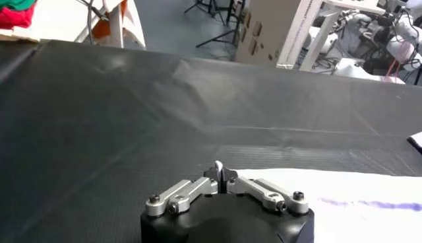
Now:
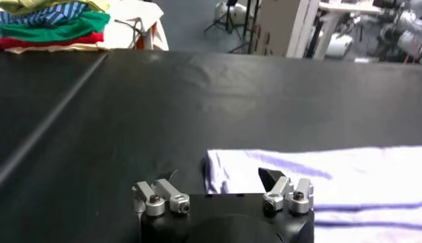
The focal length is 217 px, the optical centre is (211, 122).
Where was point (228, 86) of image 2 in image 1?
[239, 126]
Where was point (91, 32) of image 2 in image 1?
[1, 9]
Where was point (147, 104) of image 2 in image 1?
[93, 175]
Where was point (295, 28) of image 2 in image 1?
[294, 23]
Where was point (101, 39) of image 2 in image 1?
[24, 23]
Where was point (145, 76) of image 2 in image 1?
[96, 101]
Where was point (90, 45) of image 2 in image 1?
[2, 31]
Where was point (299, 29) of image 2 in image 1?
[299, 24]
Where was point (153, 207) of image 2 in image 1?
moved
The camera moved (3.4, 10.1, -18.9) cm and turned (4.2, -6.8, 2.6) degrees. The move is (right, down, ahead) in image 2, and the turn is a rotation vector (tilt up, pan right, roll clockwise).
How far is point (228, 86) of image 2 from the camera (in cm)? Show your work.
Match in image 1: (239, 126)
Lens distortion: small
Corrected for the turn = (239, 126) rotated by (-4.2, 6.8, -2.6) degrees = (266, 140)
Shift in y = 140 - 86 = 54 px
Pixels from centre = 140 - 122 = 18 px
Depth = (focal length * move down - pixels from centre * move ahead) / shift = (217 * 10.1 - 18 * (-18.9)) / 54 = (2191.7 - (-340.2)) / 54 = 2531.9 / 54 = 46.9 cm
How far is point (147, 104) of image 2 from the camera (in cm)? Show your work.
Match in image 1: (93, 175)
Lens distortion: small
Corrected for the turn = (93, 175) rotated by (-4.2, 6.8, -2.6) degrees = (125, 193)
Shift in y = 193 - 104 = 89 px
Pixels from centre = 193 - 122 = 71 px
Depth = (focal length * move down - pixels from centre * move ahead) / shift = (217 * 10.1 - 71 * (-18.9)) / 89 = (2191.7 - (-1341.9)) / 89 = 3533.6 / 89 = 39.7 cm
